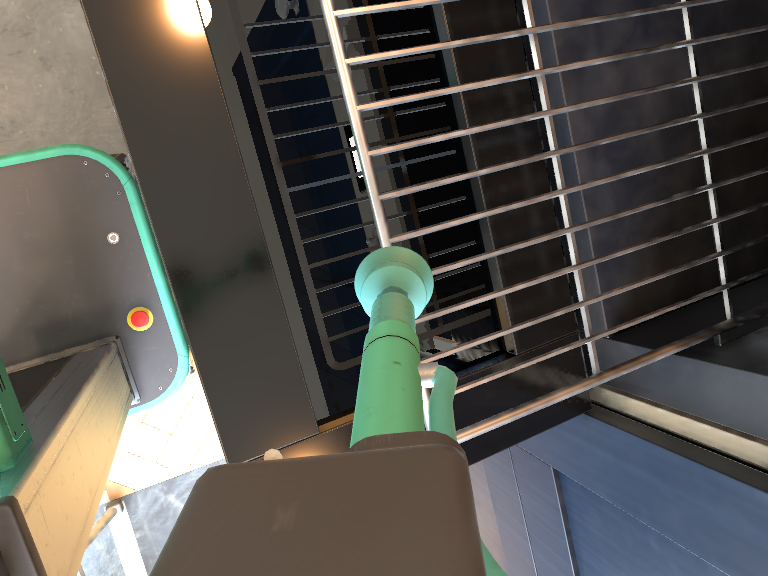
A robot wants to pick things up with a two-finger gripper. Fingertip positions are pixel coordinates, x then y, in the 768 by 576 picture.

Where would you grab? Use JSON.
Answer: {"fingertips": [[126, 312], [154, 324]]}

